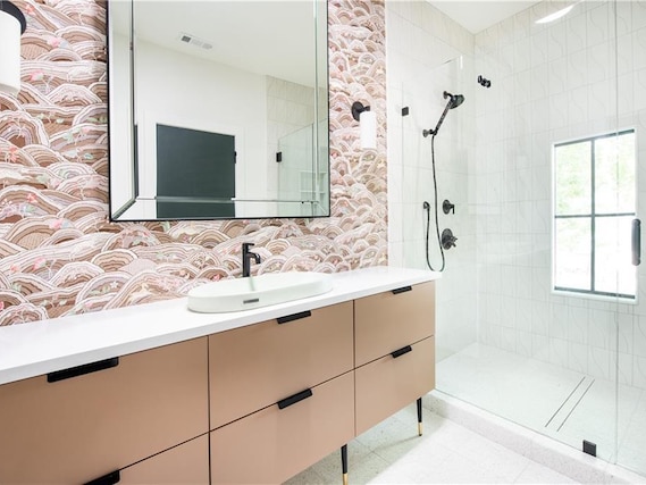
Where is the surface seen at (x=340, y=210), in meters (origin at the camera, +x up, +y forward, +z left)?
(0.19, 2.00, -0.10)

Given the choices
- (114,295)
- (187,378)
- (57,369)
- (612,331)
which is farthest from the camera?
(612,331)

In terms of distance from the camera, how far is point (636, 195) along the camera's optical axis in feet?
5.85

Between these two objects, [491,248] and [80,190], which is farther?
[491,248]

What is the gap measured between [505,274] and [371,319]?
138cm

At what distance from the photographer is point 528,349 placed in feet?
7.77

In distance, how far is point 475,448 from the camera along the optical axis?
1.79 metres

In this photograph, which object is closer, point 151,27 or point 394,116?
point 151,27

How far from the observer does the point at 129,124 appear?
127 centimetres

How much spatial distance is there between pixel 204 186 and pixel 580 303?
89.8 inches

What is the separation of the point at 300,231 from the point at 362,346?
2.20 feet

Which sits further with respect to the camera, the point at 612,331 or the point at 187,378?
the point at 612,331

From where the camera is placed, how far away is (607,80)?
2.02 m

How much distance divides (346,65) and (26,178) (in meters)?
1.66

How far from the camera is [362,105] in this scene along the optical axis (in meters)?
2.12

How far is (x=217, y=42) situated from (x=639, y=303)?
2533mm

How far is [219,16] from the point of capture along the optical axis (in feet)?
4.95

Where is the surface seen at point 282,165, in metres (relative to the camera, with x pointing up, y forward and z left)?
(0.39, 1.73, 0.21)

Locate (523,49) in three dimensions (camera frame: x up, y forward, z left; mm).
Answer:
(1311, 2325, -1365)

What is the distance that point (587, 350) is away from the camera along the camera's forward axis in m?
2.07

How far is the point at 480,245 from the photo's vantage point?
8.06 feet

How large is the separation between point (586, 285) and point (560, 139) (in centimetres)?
94

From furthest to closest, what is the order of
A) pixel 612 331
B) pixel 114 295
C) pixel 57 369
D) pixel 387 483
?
pixel 612 331, pixel 387 483, pixel 114 295, pixel 57 369
